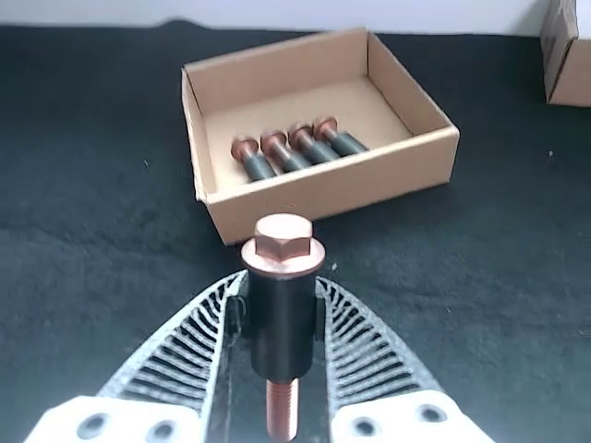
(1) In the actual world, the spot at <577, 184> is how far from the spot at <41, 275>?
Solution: 351 mm
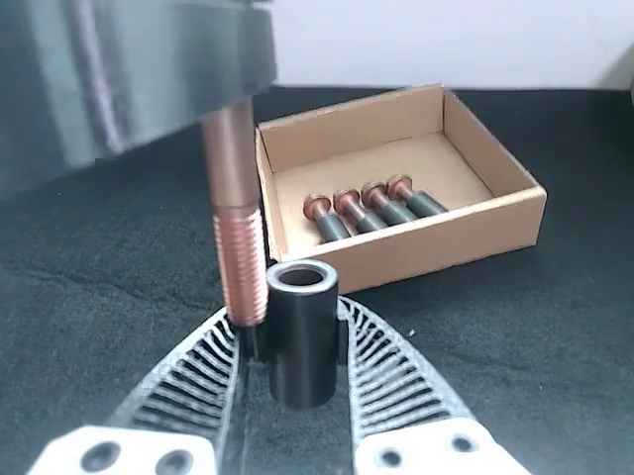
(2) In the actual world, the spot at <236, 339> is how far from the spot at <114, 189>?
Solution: 368 mm
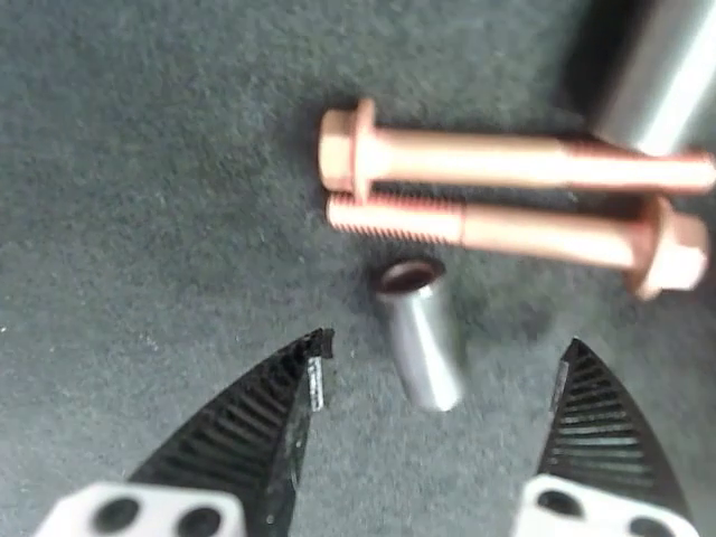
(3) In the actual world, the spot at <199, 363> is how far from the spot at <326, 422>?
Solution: 46 mm
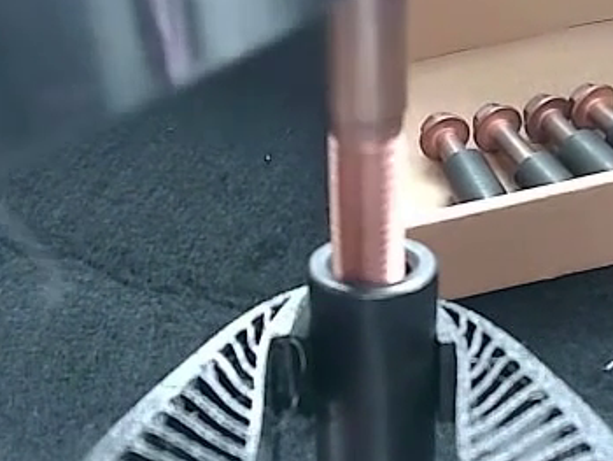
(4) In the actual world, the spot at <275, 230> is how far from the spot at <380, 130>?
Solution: 226 mm
